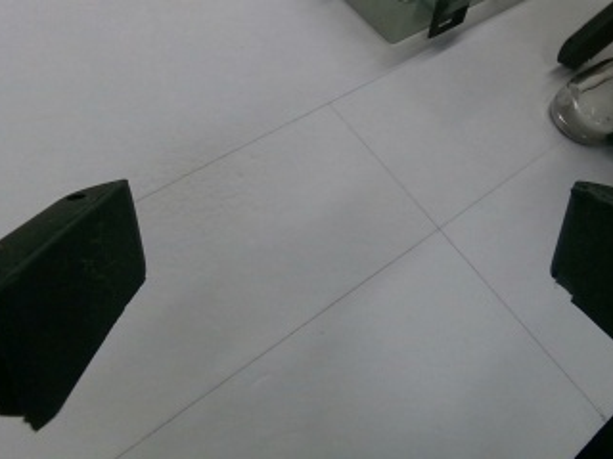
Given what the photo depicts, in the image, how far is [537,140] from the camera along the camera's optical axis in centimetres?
23.1

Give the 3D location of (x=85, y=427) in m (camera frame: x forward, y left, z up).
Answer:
(0.158, 0.083, -0.075)

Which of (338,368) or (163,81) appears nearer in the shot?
(338,368)

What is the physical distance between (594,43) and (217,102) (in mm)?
221

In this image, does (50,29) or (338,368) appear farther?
(50,29)

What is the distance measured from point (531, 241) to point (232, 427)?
0.537 ft

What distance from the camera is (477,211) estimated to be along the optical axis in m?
0.209

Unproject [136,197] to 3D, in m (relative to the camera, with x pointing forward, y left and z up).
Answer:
(0.199, 0.080, 0.015)

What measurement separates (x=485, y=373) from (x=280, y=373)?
0.289 ft

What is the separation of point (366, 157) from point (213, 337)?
4.61 inches

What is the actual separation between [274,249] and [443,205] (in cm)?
8.8

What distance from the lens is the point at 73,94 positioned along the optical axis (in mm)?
222

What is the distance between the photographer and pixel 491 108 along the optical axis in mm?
238

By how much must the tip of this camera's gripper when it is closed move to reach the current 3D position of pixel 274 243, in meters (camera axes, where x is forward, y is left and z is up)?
(0.087, 0.023, -0.011)

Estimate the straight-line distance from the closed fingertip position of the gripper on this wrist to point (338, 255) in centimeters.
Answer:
8.9

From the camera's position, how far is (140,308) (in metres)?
0.178

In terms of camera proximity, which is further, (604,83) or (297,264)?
(604,83)

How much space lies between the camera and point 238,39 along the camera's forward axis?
0.247 m

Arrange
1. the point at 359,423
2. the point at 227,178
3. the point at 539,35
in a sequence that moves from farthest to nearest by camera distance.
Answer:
the point at 539,35 → the point at 227,178 → the point at 359,423

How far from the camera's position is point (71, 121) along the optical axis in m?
0.215

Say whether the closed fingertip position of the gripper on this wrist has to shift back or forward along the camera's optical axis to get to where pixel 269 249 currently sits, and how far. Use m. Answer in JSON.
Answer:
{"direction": "forward", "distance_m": 0.086}

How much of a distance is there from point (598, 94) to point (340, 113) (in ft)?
0.475

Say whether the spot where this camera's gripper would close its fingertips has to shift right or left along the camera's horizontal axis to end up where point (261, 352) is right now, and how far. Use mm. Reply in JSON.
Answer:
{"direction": "left", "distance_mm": 27}

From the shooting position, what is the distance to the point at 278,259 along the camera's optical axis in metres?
0.192

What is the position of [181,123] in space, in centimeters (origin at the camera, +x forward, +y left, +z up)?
(21.9, 6.6, 5.6)

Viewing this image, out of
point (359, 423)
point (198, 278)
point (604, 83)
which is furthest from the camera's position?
point (604, 83)

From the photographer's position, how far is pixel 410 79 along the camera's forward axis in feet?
0.798
